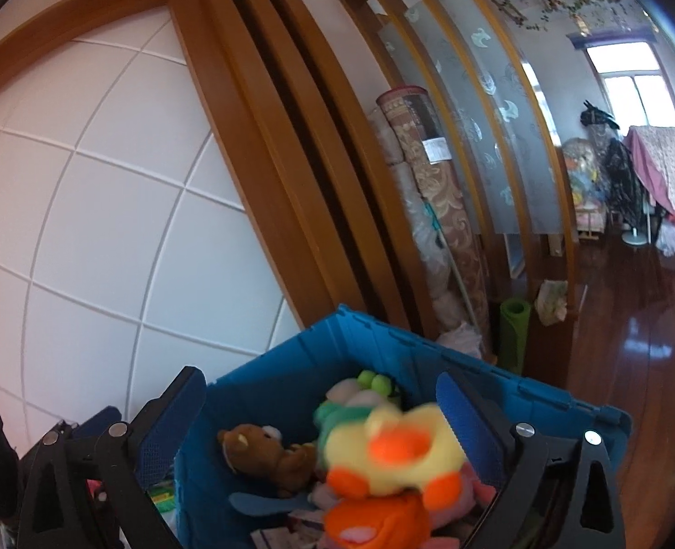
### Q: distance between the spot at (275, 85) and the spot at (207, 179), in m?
About 0.360 m.

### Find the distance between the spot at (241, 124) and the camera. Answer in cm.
The spot at (241, 124) sits about 67.9 cm away.

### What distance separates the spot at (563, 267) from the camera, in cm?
Roughly 189.8 cm.

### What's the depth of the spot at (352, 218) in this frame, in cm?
It's about 83.9 cm away.

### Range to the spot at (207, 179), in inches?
Depth: 29.3 in.

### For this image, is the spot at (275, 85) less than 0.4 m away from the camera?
No

